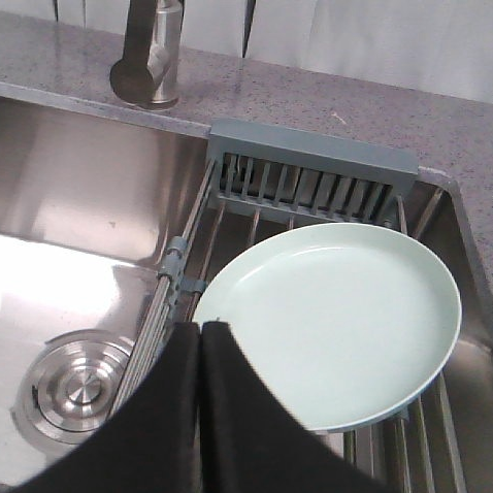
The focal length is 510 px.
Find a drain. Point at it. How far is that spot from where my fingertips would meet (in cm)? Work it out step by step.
Where the fingertips would meet: at (200, 363), depth ≈ 12.0 cm
Drain: at (71, 382), depth ≈ 51.2 cm
Ahead = object depth − fingertip depth = 51.2 − 12.0 = 39.2 cm
Right of the fingertips ≈ -12.6 cm
Down from the fingertips ≈ 11.5 cm
Distance = √(ahead² + right² + down²) = √(39.2² + (-12.6)² + 11.5²) = 42.8 cm
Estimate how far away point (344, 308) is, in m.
0.380
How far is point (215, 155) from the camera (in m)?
0.497
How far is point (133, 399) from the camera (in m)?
0.083
